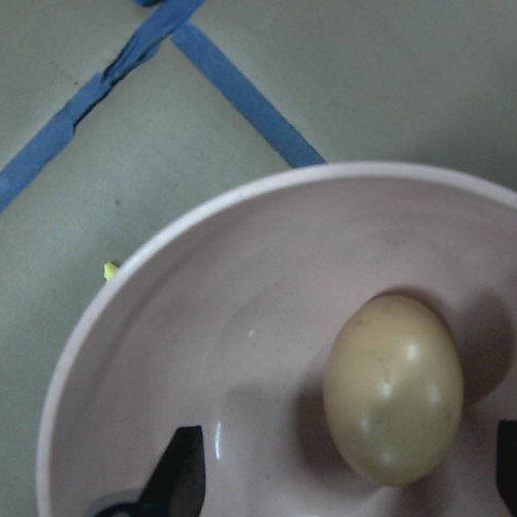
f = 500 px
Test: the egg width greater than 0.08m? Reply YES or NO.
NO.

